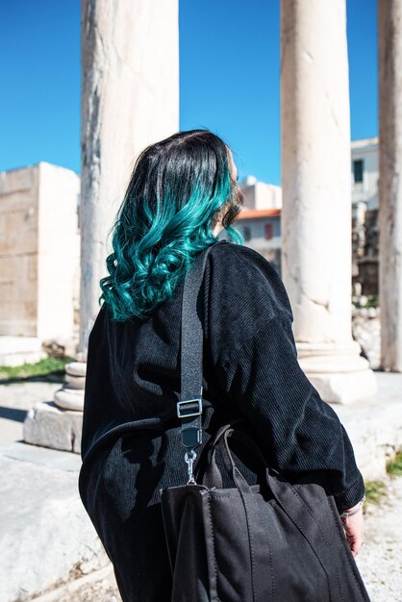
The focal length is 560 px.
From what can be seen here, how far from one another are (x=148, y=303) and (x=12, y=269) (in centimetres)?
1396

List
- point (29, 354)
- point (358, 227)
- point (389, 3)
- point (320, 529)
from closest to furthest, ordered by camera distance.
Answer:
point (320, 529) → point (389, 3) → point (29, 354) → point (358, 227)

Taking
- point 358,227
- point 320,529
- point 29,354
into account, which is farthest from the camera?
point 358,227

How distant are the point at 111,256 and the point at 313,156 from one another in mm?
4659

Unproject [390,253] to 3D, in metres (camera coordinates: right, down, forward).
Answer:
(2.73, -0.69, 8.09)

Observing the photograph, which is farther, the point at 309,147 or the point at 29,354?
the point at 29,354

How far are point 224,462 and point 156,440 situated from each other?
0.72 ft

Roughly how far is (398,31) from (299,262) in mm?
4204

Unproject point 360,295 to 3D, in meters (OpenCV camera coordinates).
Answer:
(6.82, -0.23, 24.06)

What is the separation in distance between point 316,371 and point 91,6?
387 cm

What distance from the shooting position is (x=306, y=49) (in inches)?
237

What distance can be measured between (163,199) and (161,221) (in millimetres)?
76

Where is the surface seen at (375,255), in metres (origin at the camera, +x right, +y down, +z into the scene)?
(7.54, -1.97, 24.27)

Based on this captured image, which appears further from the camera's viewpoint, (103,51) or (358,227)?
(358,227)

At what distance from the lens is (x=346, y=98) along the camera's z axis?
610cm

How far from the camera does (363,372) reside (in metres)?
5.93

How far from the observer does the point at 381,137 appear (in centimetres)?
845

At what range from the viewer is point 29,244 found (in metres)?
14.4

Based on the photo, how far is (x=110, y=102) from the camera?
4.23m

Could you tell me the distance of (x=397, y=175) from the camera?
809 centimetres

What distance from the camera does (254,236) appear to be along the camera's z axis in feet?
141

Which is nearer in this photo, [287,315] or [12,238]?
[287,315]

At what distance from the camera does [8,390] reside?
9148mm
